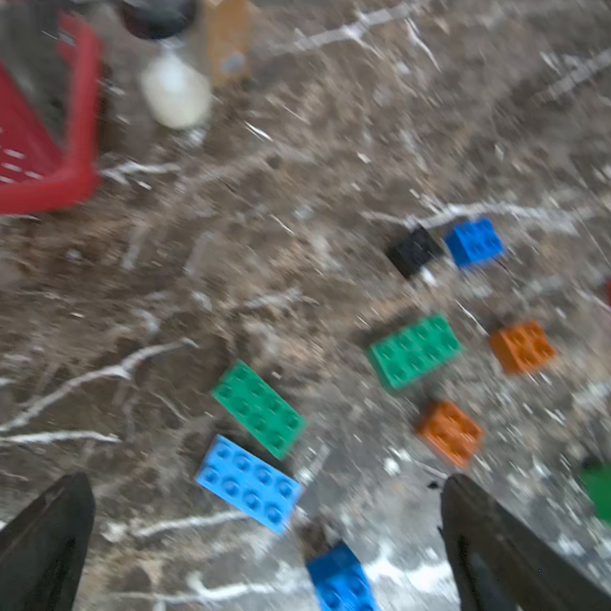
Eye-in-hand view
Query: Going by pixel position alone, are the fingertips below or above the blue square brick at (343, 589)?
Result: Above.
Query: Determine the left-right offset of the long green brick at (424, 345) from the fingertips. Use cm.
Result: 12.5 centimetres right.
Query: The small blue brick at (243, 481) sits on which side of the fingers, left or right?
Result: Left.
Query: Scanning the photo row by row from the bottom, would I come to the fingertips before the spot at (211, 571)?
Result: No.
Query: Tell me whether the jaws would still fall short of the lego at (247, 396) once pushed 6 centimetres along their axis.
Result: Yes.
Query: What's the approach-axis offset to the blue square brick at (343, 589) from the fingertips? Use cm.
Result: 5.1 centimetres.
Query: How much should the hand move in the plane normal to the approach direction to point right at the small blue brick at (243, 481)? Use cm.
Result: 1.2 centimetres left, 12.8 centimetres down.
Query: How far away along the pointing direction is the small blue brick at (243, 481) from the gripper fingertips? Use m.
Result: 0.099 metres.
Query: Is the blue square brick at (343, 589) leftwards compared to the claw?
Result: No.
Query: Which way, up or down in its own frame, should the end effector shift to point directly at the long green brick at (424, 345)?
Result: Down.
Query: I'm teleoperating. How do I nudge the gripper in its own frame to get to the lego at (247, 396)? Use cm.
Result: 1.1 centimetres left, 9.1 centimetres down, 13.5 centimetres forward.
